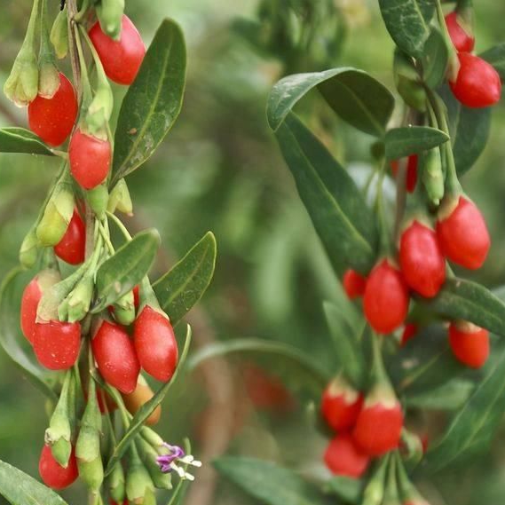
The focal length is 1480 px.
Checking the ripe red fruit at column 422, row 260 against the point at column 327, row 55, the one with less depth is the ripe red fruit at column 422, row 260.
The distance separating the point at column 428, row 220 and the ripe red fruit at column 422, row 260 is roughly 0.9 centimetres.
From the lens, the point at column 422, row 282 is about 32.2 centimetres away.
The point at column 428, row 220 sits 32.4 centimetres from the camera.
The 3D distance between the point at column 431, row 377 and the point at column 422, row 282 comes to 3.9 centimetres.
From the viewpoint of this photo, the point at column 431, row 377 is 35.2 centimetres away.
